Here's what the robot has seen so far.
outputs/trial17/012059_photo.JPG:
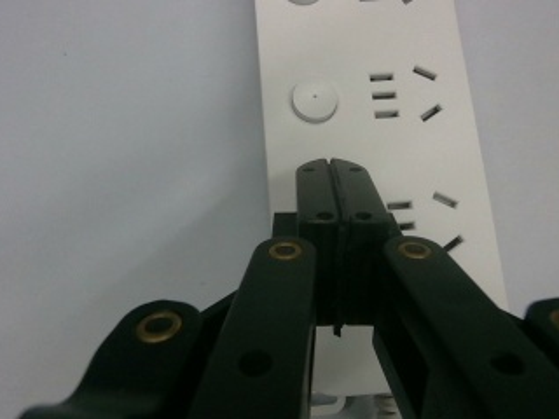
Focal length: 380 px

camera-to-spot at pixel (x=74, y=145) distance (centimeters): 15.5
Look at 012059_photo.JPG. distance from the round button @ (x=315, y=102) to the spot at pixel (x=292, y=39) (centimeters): 2.5
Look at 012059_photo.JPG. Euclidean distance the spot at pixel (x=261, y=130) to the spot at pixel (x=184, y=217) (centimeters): 4.5
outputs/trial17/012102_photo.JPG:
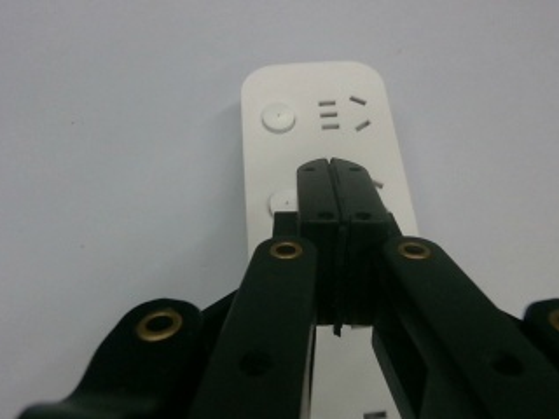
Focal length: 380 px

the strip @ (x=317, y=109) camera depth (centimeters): 17.7
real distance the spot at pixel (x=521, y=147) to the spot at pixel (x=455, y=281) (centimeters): 17.2
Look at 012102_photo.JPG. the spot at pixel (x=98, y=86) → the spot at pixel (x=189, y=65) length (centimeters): 5.4
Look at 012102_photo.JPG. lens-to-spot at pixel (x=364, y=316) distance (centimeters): 8.7
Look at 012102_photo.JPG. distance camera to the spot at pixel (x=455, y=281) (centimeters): 6.7
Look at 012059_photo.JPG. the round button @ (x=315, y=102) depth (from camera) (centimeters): 12.5
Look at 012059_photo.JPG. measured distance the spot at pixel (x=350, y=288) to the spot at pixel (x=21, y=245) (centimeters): 13.1
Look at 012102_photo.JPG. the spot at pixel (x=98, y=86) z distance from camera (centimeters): 22.9
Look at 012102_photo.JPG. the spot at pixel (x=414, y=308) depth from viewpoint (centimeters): 6.3
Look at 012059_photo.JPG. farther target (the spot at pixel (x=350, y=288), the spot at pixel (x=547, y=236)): spot at pixel (x=547, y=236)
